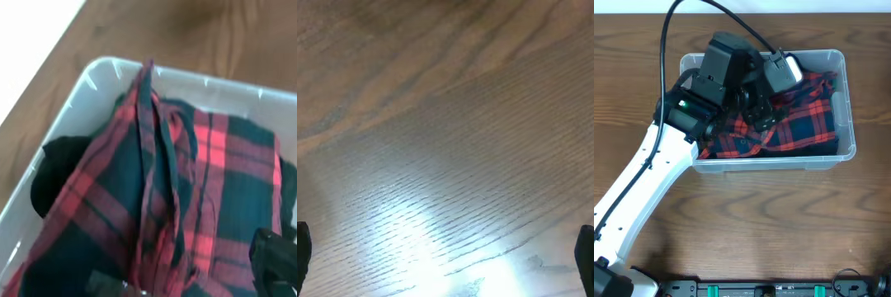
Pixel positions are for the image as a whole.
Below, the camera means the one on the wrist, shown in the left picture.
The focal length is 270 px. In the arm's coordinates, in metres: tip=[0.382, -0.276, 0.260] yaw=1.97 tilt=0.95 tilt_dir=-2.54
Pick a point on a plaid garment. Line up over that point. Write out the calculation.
Plaid garment: at (214, 173)
Going straight down, the gripper lands at: (151, 261)
Offset right in the picture ≈ 0.050 m
Offset up in the picture ≈ 0.066 m
Picture right, in the arm's axes = (cos(yaw), sin(yaw)) = (cos(1.97), sin(1.97)) = (-0.389, 0.921)
Picture up, in the arm's axes = (-sin(yaw), cos(yaw)) = (-0.921, -0.389)
Move = offset right * picture right + offset up * picture up = 0.050 * (-0.389, 0.921) + 0.066 * (-0.921, -0.389) = (-0.080, 0.020) m
Goal = tip + move = (0.382, -0.276) + (-0.080, 0.020) = (0.302, -0.256) m
Length of the move = sqrt((-0.080)^2 + 0.020^2) = 0.082 m
Lined up before moving (within 0.02 m)? 0.082 >= 0.02, so no
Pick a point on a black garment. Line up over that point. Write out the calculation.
Black garment: at (57, 168)
Going straight down, the gripper lands at: (151, 261)
Offset right in the picture ≈ -0.093 m
Offset up in the picture ≈ 0.088 m
Picture right, in the arm's axes = (cos(yaw), sin(yaw)) = (cos(1.97), sin(1.97)) = (-0.389, 0.921)
Picture up, in the arm's axes = (-sin(yaw), cos(yaw)) = (-0.921, -0.389)
Move = offset right * picture right + offset up * picture up = -0.093 * (-0.389, 0.921) + 0.088 * (-0.921, -0.389) = (-0.045, -0.120) m
Goal = tip + move = (0.382, -0.276) + (-0.045, -0.120) = (0.337, -0.396) m
Length of the move = sqrt((-0.045)^2 + (-0.120)^2) = 0.128 m
Lined up before moving (within 0.02 m)? 0.128 >= 0.02, so no
